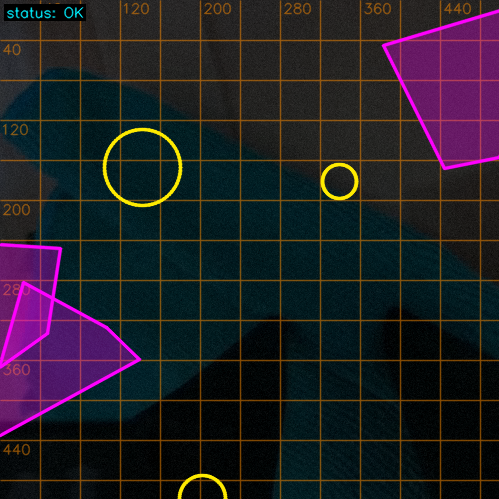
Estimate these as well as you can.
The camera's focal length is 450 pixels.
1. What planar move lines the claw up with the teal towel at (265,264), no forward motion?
left by 1.7 centimetres, up by 1.8 centimetres
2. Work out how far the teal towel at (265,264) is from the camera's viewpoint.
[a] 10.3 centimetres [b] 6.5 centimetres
a
